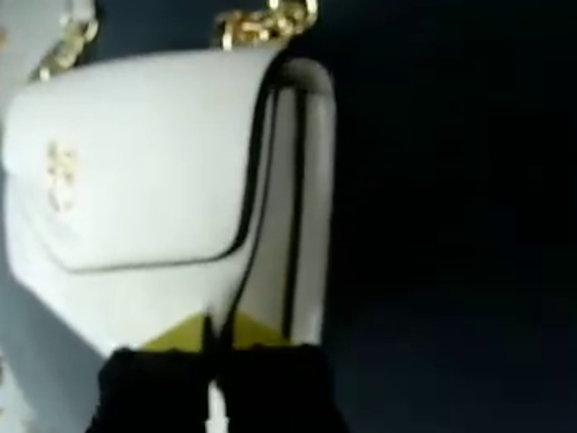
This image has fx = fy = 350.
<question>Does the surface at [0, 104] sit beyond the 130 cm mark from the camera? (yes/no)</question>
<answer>Yes</answer>
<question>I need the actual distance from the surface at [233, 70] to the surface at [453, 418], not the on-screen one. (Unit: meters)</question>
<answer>About 0.166 m</answer>
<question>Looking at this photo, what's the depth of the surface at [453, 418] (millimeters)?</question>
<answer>About 126 mm</answer>
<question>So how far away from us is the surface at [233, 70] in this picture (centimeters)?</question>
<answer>About 10.0 cm</answer>
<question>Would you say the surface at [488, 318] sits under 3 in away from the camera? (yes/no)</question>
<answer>No</answer>
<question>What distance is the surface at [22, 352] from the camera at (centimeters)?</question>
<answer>About 56.0 cm</answer>
